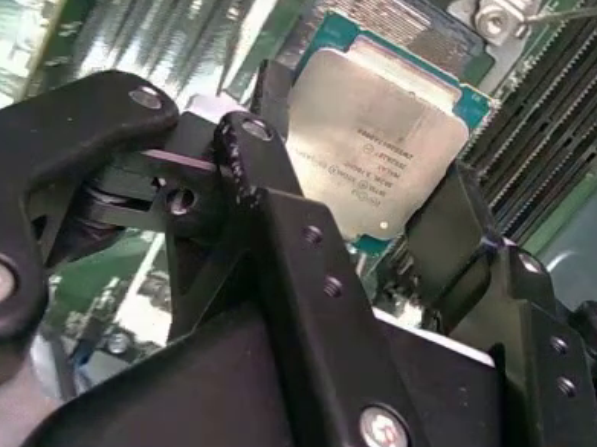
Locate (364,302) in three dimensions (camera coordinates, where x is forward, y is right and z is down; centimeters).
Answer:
(8.0, 0.9, 1.0)

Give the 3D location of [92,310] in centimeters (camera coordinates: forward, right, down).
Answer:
(23.1, -7.7, 3.2)

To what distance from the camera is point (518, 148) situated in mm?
192

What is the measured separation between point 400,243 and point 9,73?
13.8cm

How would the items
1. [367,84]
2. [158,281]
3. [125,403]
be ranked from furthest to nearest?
[158,281] > [367,84] > [125,403]

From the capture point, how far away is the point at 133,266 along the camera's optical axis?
8.69 inches

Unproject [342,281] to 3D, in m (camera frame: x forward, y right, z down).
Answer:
(0.081, 0.006, 0.008)

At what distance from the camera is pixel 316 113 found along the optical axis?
136 mm

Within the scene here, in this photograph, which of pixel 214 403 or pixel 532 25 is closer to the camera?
pixel 214 403

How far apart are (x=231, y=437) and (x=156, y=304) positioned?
17.1 cm

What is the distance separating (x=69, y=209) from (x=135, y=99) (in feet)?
0.069

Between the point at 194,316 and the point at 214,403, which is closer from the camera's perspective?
the point at 214,403

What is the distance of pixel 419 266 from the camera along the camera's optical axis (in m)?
0.144

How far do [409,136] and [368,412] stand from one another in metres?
0.086

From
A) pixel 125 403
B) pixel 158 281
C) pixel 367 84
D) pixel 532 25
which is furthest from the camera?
pixel 158 281

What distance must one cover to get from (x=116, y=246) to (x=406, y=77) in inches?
5.04

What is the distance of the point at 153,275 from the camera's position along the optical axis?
0.222m

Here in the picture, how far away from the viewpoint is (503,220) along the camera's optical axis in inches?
8.15

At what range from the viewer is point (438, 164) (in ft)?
0.467

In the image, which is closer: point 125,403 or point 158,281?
point 125,403

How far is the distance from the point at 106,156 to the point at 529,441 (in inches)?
2.78

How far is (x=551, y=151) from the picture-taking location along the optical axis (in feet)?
0.631

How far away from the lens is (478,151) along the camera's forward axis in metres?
0.194
